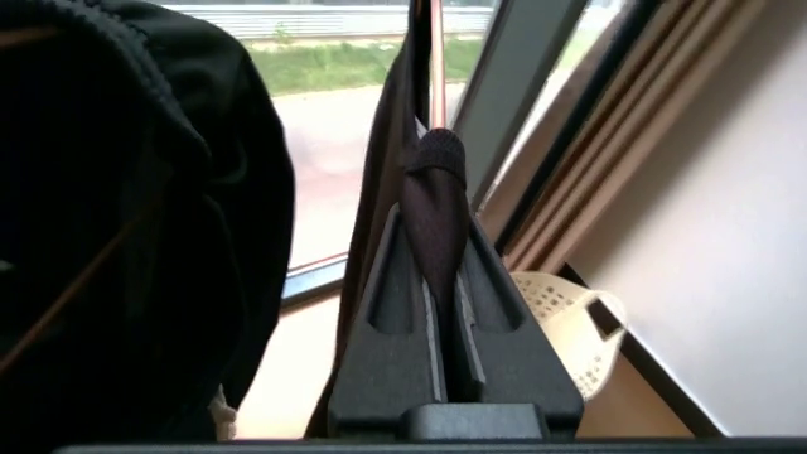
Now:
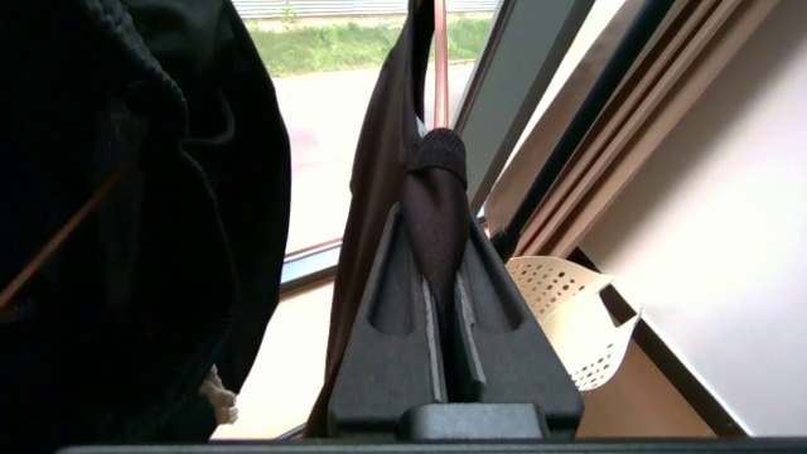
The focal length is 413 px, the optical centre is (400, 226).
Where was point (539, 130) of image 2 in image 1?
[525, 150]
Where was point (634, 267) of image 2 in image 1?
[621, 282]
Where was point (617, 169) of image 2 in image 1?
[602, 187]
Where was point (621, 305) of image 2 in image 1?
[608, 320]
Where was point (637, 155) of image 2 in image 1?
[621, 174]
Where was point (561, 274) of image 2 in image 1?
[550, 289]
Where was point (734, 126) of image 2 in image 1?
[712, 147]
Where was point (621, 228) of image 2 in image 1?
[607, 244]
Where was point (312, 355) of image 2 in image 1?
[305, 368]
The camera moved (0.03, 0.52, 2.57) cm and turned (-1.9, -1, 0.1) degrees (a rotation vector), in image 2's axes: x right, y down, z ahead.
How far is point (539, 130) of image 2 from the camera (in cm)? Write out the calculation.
Same point in image 1: (525, 150)
Lens distortion: small
Corrected for the turn = (525, 150) rotated by (1.9, 1, -0.1) degrees = (534, 135)
Disparity in x = 534 - 539 = -5 px, too small to triangulate
Depth by eye ≈ 103.1 cm
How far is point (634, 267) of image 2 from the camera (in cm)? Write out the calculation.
Same point in image 1: (621, 282)
Lens distortion: small
Corrected for the turn = (621, 282) rotated by (1.9, 1, -0.1) degrees = (630, 268)
Disparity in x = 630 - 634 = -4 px, too small to triangulate
Depth by eye ≈ 125.9 cm
